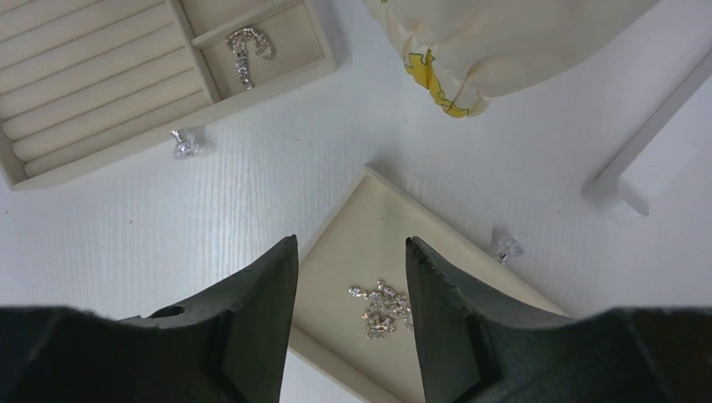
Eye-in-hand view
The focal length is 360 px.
To push the ridged beige insert @ (112, 63) closer to the jewelry @ (389, 306), which way in the camera image should the gripper shove it, left or right?
Answer:
right
Suppose a pointer is wrongly resting on the jewelry @ (389, 306) instead of the ridged beige insert @ (112, 63). To fix it, should it slide left or right in the picture?
Answer:
left
